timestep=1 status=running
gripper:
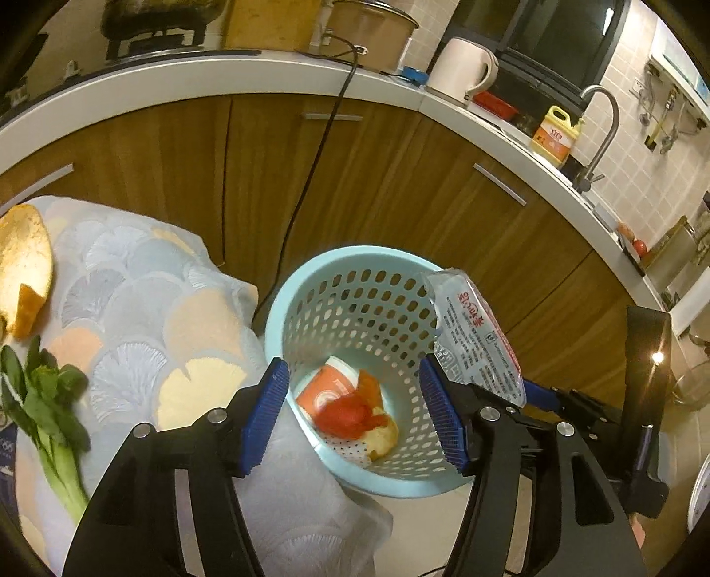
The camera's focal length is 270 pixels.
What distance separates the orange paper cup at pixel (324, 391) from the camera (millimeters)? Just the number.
391
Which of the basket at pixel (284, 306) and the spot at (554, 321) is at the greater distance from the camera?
spot at (554, 321)
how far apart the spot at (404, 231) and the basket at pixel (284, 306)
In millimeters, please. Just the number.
570
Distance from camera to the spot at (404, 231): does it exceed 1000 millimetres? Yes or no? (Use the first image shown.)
no
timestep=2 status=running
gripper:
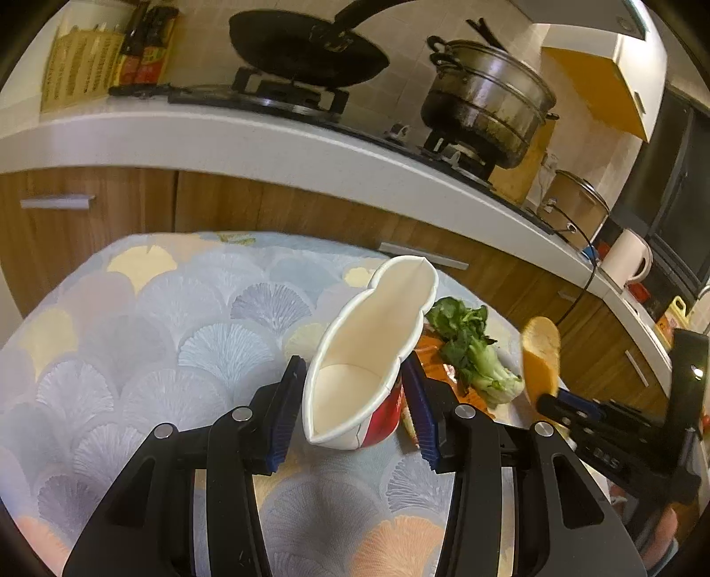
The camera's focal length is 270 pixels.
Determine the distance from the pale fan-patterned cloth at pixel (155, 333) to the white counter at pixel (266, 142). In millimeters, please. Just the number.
172
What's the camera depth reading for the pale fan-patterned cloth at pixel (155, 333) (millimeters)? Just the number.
129
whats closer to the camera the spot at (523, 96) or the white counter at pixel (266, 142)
white counter at pixel (266, 142)
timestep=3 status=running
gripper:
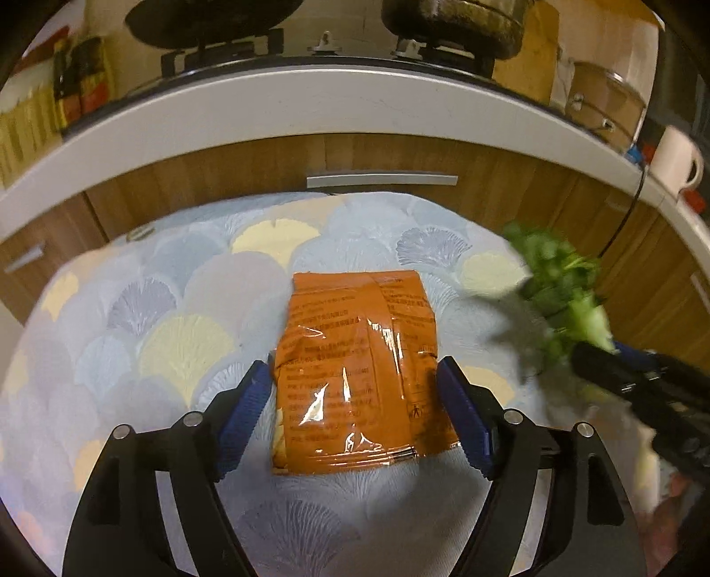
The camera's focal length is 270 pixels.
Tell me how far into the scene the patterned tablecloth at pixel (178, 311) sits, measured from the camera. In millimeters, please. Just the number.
132
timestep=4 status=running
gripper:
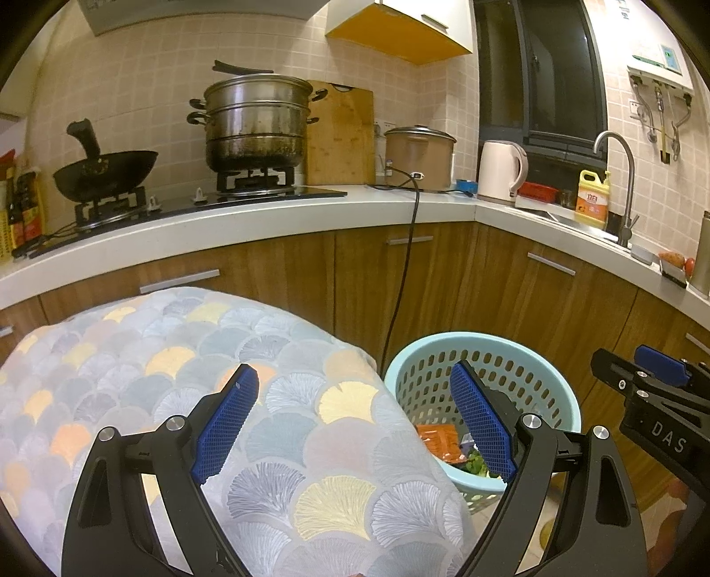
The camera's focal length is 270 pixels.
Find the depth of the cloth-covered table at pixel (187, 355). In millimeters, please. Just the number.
238
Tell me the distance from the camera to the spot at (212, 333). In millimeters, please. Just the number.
273
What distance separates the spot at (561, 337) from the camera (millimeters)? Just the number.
551
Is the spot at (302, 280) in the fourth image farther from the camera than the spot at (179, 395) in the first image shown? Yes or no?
yes
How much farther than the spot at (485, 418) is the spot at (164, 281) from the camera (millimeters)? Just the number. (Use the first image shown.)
70
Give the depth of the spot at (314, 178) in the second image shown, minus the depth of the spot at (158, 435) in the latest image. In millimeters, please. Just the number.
176
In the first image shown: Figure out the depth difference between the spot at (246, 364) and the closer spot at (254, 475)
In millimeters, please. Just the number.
34
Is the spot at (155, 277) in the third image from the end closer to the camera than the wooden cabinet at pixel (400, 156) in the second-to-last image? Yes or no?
yes
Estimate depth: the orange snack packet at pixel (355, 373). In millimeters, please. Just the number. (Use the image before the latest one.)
108
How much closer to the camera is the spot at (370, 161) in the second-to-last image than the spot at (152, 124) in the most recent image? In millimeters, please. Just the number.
373
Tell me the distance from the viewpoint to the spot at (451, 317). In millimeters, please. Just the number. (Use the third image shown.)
146
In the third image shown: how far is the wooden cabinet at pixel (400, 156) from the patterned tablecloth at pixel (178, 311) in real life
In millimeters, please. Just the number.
209
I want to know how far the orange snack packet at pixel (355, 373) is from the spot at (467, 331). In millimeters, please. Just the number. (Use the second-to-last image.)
72
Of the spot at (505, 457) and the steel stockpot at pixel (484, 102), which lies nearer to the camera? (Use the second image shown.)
spot at (505, 457)
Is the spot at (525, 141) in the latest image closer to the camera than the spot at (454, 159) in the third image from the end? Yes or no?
no
